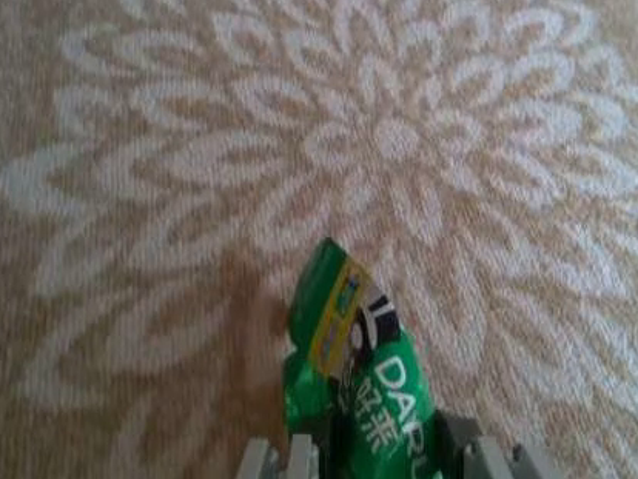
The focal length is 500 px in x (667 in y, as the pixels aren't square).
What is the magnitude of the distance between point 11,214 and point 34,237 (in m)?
0.019

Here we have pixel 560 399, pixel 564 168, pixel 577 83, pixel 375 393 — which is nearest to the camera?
pixel 375 393

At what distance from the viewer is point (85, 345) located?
240 millimetres

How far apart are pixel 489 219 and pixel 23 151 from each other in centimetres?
26.8

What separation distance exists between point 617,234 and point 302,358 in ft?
0.698

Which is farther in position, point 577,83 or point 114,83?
point 577,83

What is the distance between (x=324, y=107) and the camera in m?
0.330

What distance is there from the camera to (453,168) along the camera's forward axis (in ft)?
1.017

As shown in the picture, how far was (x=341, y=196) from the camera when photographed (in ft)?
0.962

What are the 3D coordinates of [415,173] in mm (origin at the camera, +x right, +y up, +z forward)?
(60, 30, 306)

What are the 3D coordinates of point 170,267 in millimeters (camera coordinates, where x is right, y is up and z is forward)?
(-76, -11, 263)

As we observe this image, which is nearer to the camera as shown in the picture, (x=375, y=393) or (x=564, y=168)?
(x=375, y=393)

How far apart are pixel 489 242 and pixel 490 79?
0.387ft

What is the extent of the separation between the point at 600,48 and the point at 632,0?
80 mm

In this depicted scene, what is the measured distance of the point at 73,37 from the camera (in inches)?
13.66

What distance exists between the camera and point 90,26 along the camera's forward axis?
0.353m

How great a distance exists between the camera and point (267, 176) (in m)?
0.298

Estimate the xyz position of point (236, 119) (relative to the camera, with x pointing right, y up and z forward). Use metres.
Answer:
(-0.050, 0.056, 0.319)

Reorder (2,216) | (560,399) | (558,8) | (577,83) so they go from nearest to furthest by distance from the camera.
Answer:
(560,399) < (2,216) < (577,83) < (558,8)

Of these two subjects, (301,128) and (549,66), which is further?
(549,66)

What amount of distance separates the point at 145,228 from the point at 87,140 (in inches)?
2.50

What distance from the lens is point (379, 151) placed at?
313mm

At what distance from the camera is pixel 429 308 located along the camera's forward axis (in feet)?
0.850
